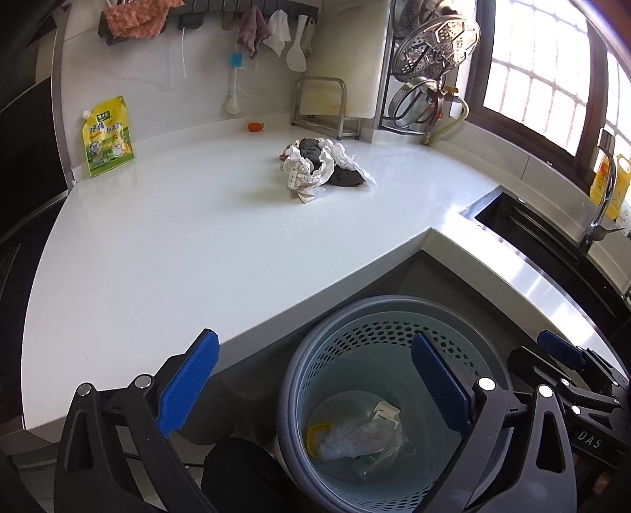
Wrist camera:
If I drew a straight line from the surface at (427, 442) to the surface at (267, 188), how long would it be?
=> Approx. 0.48 m
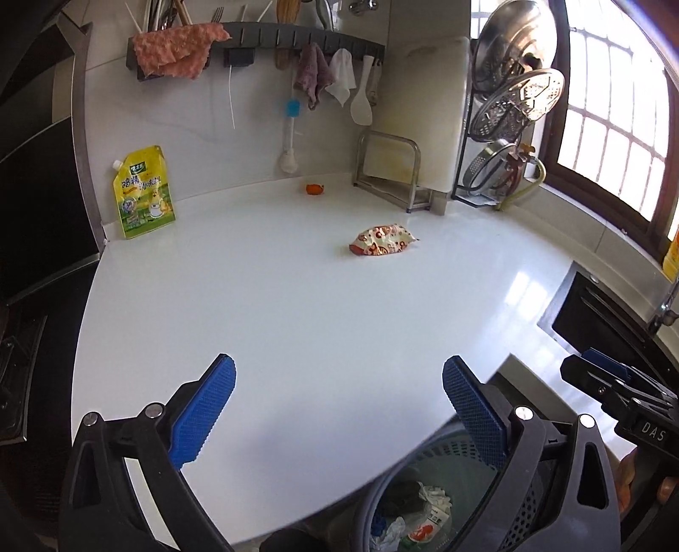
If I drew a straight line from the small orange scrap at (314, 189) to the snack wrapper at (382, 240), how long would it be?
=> Approx. 0.30 m
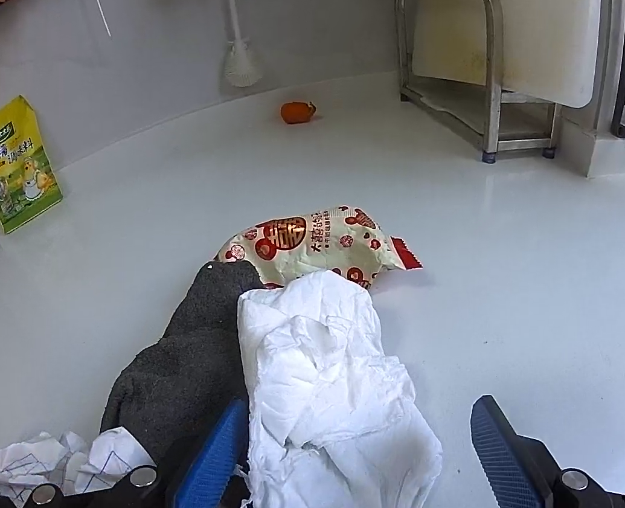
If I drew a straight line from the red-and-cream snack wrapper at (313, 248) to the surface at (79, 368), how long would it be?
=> Approx. 0.16 m
